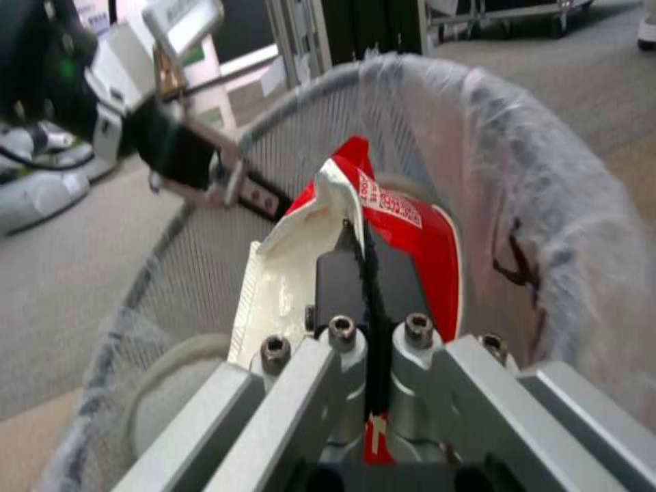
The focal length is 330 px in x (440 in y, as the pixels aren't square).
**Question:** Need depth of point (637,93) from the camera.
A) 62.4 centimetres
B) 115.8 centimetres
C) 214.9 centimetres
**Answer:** B

